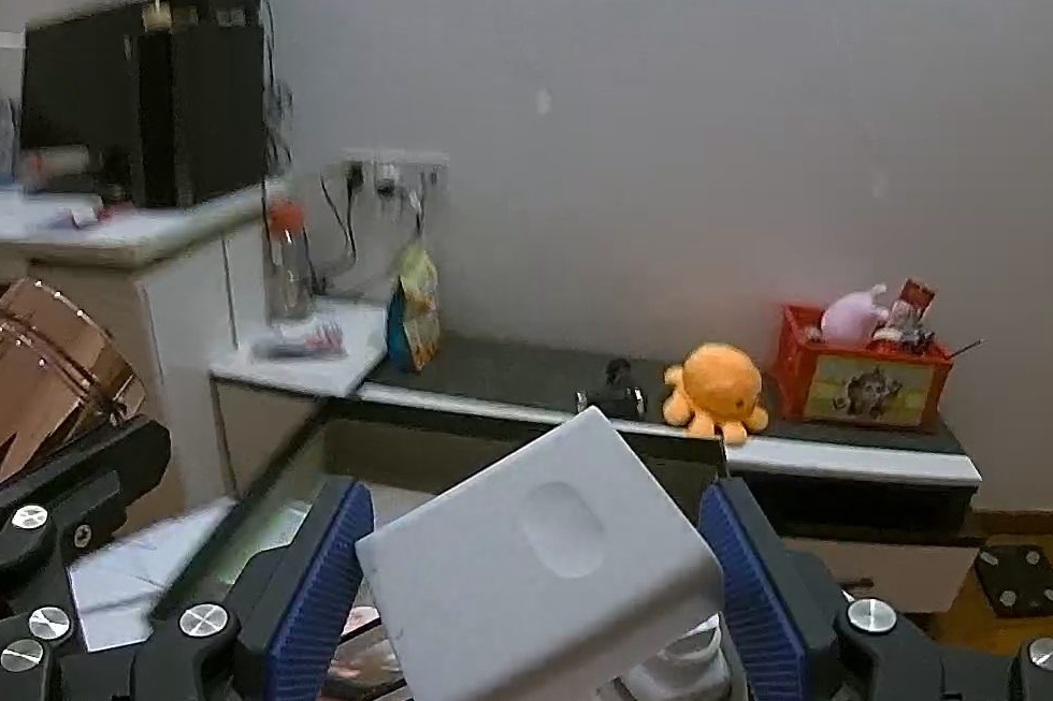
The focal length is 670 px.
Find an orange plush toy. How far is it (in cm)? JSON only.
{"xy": [712, 389], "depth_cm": 108.7}
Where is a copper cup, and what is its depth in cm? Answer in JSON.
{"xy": [19, 399], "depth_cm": 10.8}
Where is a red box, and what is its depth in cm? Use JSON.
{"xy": [863, 378], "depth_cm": 111.1}
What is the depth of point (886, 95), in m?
1.12
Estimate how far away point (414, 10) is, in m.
1.22
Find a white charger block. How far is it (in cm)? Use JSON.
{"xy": [541, 582], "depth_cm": 9.0}
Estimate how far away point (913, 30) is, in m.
1.06
